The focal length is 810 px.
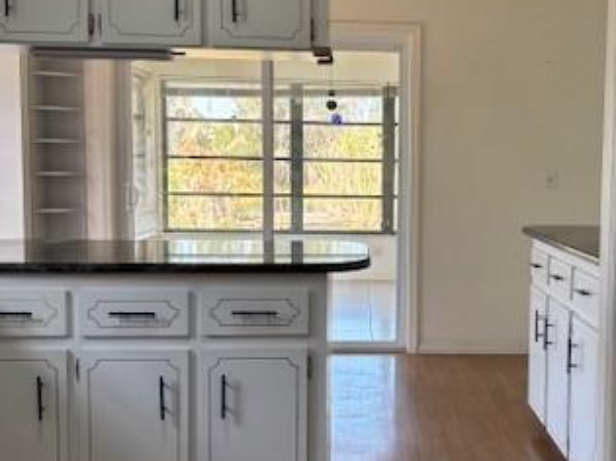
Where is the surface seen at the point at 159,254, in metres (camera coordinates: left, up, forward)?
(0.49, -0.08, 2.82)

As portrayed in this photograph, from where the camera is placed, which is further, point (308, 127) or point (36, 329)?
point (308, 127)

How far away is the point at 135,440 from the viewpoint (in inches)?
106

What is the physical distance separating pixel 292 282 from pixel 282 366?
0.27 meters

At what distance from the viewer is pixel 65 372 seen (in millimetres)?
2682

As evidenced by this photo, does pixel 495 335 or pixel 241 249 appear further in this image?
pixel 495 335

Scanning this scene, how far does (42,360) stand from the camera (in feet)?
8.81

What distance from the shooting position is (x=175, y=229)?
5626 millimetres

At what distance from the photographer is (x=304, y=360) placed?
8.63 ft

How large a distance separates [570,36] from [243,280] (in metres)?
3.47

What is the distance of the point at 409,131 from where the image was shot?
5222 mm

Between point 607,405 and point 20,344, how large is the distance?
75.4 inches

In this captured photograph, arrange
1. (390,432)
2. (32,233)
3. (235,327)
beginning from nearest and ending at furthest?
(235,327) → (390,432) → (32,233)

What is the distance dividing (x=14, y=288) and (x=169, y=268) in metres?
0.49

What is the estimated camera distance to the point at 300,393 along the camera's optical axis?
8.66 ft

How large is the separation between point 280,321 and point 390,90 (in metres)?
3.12

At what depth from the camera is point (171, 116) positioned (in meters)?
5.56

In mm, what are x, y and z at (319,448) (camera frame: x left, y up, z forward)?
(-42, -710, 2659)

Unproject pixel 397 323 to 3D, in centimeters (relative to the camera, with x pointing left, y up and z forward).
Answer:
(-61, -62, 542)

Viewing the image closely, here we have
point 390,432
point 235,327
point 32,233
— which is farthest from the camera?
point 32,233

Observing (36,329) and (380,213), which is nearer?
(36,329)

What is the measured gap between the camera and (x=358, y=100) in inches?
215

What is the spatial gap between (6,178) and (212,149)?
49.8 inches
